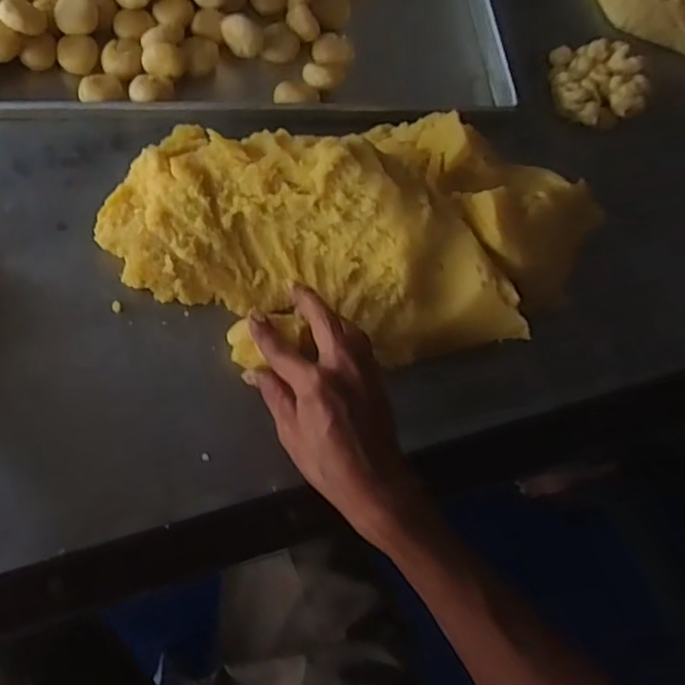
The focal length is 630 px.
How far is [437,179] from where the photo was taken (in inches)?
20.96

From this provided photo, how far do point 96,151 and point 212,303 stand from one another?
0.18 metres

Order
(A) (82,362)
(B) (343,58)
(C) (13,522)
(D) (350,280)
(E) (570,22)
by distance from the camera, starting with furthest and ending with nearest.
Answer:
1. (E) (570,22)
2. (B) (343,58)
3. (D) (350,280)
4. (A) (82,362)
5. (C) (13,522)

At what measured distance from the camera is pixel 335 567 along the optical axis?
58.6cm

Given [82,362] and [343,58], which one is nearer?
[82,362]

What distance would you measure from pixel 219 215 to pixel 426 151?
181 millimetres

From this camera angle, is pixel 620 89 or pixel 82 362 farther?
pixel 620 89

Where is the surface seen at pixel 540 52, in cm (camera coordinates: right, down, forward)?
(19.8, -30.5, 69.7)

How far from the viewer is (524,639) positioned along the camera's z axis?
426 millimetres

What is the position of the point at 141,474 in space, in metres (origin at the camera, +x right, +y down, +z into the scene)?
(-0.149, 0.096, 0.451)

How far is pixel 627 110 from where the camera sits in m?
0.67

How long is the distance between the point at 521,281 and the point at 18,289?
1.347ft

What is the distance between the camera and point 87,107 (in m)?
0.53

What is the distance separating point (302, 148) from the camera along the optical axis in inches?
18.90

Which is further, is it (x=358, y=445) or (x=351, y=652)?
(x=351, y=652)

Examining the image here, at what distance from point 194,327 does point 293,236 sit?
0.11 metres

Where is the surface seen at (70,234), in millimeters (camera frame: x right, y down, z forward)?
(-234, -93, 503)

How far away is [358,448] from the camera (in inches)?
16.72

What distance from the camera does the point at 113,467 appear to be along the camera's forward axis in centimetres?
44.8

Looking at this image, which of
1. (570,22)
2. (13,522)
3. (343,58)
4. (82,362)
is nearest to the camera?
(13,522)

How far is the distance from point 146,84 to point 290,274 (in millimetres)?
221

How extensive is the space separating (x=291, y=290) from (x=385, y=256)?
0.251 feet

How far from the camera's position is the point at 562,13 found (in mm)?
709
